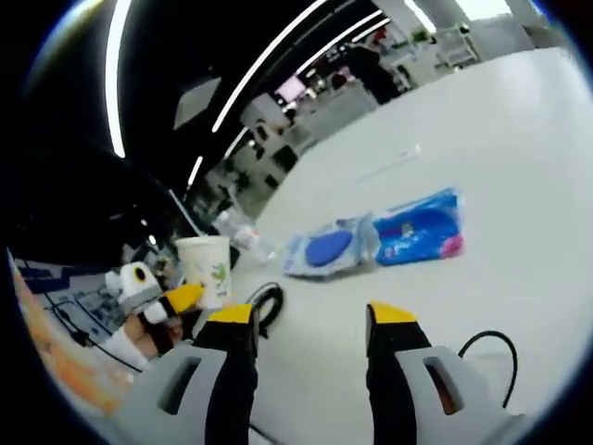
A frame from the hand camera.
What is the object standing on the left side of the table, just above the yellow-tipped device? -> It is a white paper cup with a green leafy print.
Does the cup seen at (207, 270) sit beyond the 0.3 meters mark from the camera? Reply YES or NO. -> NO
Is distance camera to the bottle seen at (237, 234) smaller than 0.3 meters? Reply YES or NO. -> NO
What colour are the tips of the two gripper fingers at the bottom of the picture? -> Yellow-orange
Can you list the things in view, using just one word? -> Cup, bottle, packets, table, cable, gripper, lights
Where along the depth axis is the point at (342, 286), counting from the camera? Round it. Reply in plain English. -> The camera depth at the point at (342, 286) is 0.28 meters.
